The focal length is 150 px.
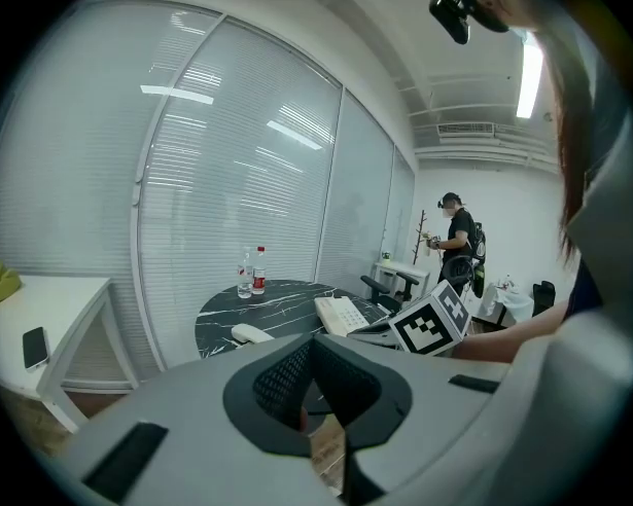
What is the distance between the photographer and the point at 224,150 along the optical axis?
624 millimetres

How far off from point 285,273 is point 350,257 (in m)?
0.70

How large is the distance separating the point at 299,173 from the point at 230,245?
1.987 ft

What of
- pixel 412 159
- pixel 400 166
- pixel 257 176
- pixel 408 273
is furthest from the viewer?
pixel 412 159

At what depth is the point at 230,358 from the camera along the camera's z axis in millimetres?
66

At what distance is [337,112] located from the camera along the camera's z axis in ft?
3.26

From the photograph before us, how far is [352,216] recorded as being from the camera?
4.452 feet

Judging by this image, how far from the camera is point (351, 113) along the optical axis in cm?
109.4

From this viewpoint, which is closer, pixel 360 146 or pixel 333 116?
pixel 333 116

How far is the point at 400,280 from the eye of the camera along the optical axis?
2.68 metres

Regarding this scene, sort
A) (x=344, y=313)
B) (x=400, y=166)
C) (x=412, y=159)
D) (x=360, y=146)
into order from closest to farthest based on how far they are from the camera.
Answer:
(x=344, y=313) < (x=360, y=146) < (x=400, y=166) < (x=412, y=159)

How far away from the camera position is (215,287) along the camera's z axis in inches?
29.11

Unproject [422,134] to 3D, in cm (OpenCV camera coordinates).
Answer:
(190.0, -214.5, 206.4)

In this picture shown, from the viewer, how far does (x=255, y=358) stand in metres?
0.07

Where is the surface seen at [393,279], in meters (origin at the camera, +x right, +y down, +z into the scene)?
(1.112, 0.377, 2.086)

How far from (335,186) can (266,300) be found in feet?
3.10

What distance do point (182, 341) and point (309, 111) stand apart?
165.0 centimetres

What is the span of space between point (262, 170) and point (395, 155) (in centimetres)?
186.9

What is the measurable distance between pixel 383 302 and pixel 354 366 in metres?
1.48

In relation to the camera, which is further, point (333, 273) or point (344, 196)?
point (333, 273)

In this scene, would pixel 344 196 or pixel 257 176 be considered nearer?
pixel 257 176

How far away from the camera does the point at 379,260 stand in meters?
1.91

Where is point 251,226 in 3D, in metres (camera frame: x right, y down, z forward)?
(-0.357, -0.145, 0.813)
